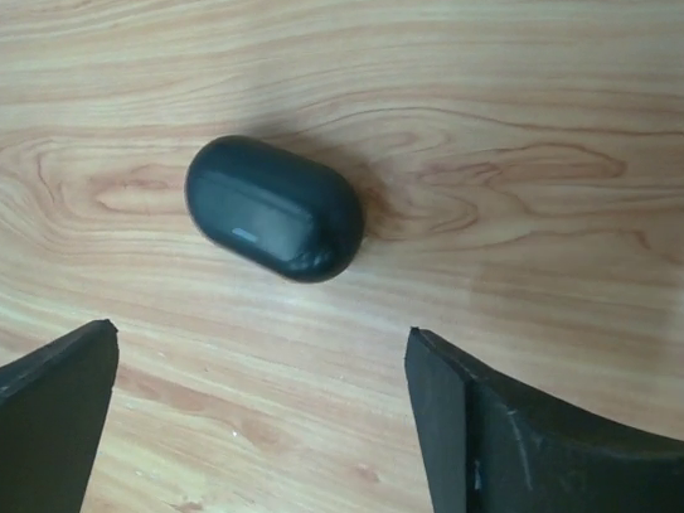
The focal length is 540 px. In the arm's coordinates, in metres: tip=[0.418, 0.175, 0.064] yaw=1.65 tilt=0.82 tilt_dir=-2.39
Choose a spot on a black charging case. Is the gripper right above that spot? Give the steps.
Black charging case: pixel (272, 203)
Where the gripper would land: (346, 289)
Gap right in the picture ≈ -0.013 m
Gap up in the picture ≈ 0.032 m
Picture right, in the arm's axes = (cos(yaw), sin(yaw)) = (cos(1.65), sin(1.65)) = (-0.079, 0.997)
Picture up, in the arm's axes = (-sin(yaw), cos(yaw)) = (-0.997, -0.079)
Move = gap right × picture right + gap up × picture up = -0.013 × (-0.079, 0.997) + 0.032 × (-0.997, -0.079) = (-0.031, -0.015) m
Goal = tip + move = (0.418, 0.175) + (-0.031, -0.015) = (0.387, 0.160) m
Distance to move = √((-0.031)² + (-0.015)²) = 0.034 m
Lined up (within 0.02 m)? 0.034 ≥ 0.02, so no
